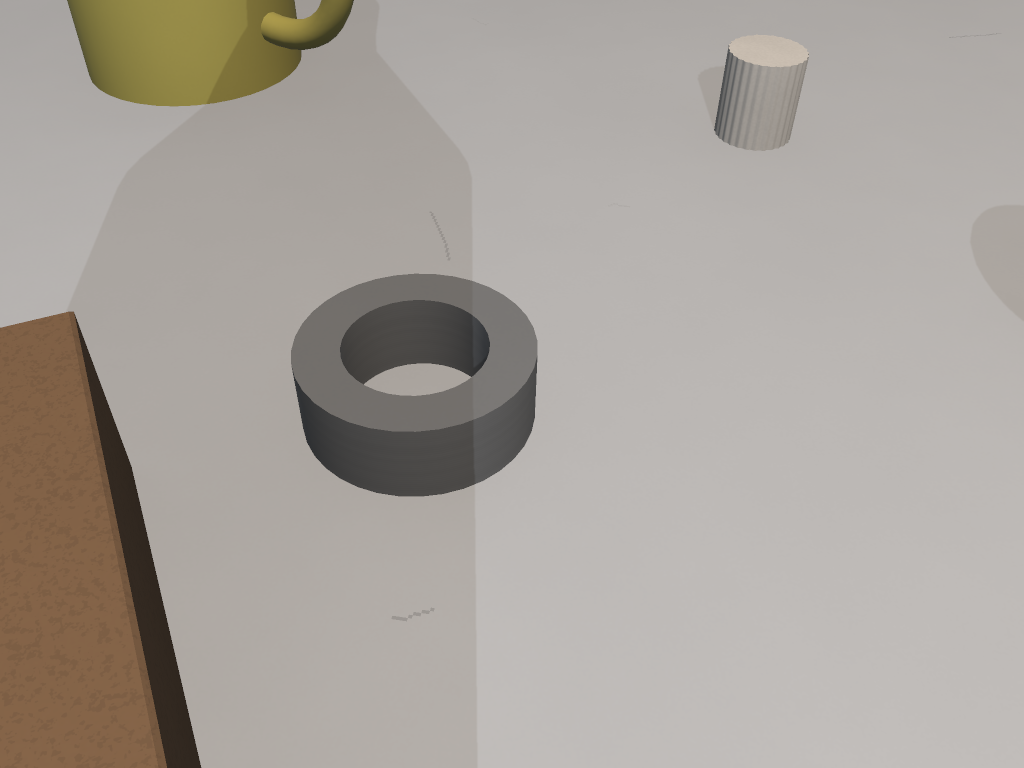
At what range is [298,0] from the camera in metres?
0.400

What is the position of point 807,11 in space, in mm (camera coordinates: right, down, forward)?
(125, -157, 399)

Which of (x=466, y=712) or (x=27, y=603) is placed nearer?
(x=27, y=603)

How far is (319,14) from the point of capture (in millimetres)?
309

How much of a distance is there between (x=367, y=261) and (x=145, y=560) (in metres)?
0.116

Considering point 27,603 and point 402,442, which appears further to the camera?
point 402,442

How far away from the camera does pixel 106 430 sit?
6.49 inches

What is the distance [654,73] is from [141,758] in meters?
0.305

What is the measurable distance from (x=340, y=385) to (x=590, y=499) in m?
0.057

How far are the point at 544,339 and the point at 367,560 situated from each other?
0.077 m

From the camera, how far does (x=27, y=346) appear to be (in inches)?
6.43

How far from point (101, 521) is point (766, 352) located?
0.158 m

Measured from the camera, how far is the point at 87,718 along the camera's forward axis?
0.113 m

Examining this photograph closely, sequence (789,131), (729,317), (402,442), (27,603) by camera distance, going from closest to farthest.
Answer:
(27,603), (402,442), (729,317), (789,131)

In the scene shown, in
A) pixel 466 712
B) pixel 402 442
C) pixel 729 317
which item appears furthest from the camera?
pixel 729 317

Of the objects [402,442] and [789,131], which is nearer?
[402,442]

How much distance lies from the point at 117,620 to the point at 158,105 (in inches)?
9.79

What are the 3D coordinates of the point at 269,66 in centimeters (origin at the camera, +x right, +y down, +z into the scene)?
(-8.6, -11.2, 33.4)

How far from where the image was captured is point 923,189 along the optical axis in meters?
0.292

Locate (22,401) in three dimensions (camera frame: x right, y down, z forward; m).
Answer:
(-0.079, 0.003, 0.153)

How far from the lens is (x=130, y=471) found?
0.192 m

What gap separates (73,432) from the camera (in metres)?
0.148

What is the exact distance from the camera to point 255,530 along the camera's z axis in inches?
7.43
